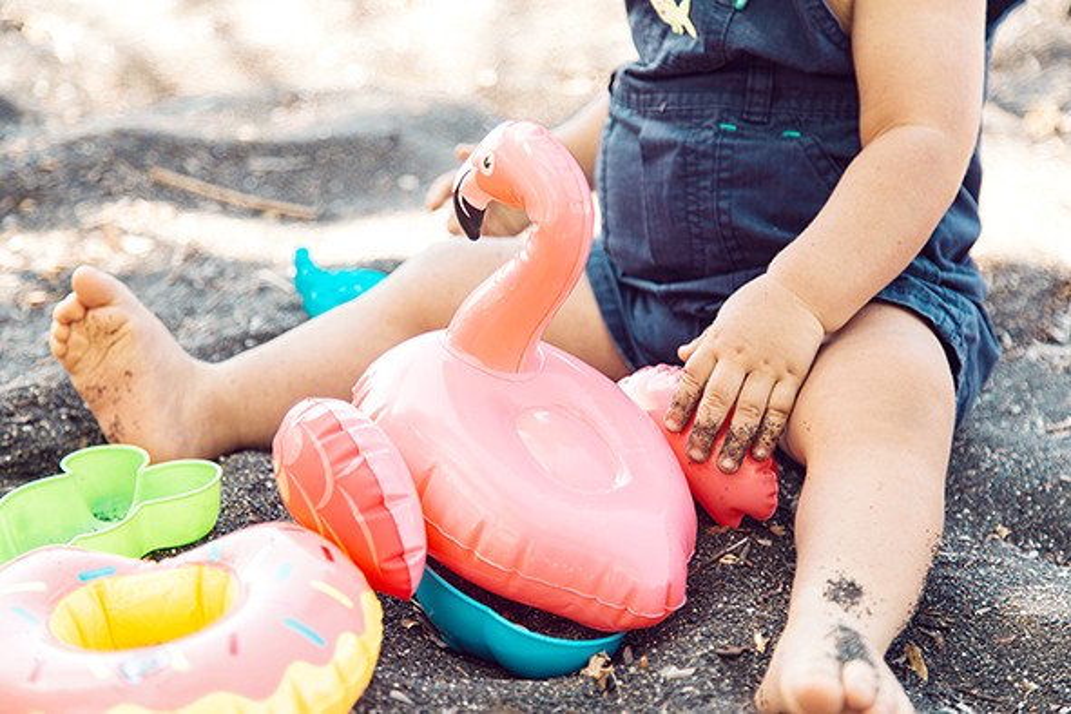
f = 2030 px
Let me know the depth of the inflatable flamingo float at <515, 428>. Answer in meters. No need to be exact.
1.06

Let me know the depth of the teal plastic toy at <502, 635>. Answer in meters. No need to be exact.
1.03

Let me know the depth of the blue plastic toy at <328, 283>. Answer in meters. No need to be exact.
1.41

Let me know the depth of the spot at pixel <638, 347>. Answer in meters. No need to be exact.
1.30

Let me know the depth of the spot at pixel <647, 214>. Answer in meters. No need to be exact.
1.27

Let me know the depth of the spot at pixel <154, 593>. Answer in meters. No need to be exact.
0.97

